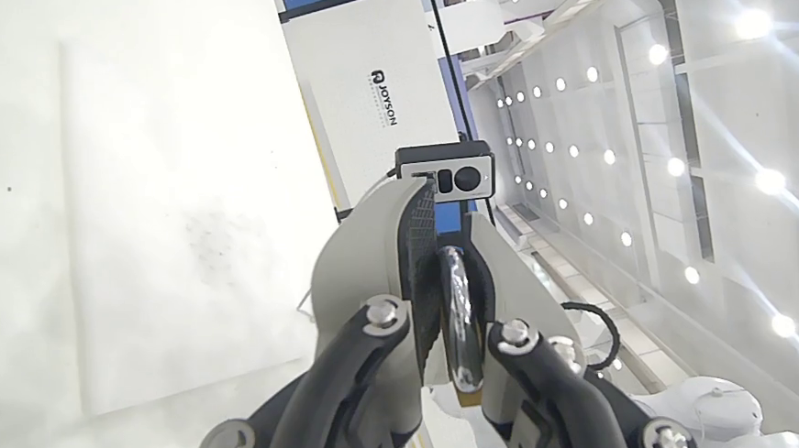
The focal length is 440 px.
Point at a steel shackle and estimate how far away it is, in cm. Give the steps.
Location: (454, 314)
Edge pixels: (453, 247), (469, 394)
Size in the image = √((469 - 453)² + (394 - 247)²) = 148 px
Actual size ≈ 3.6 cm
Depth = focal length · actual size / size in the image = 440 · 3.6 / 148 = 10.7 cm
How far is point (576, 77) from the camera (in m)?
6.473
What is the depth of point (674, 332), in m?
5.866
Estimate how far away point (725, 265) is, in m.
4.886
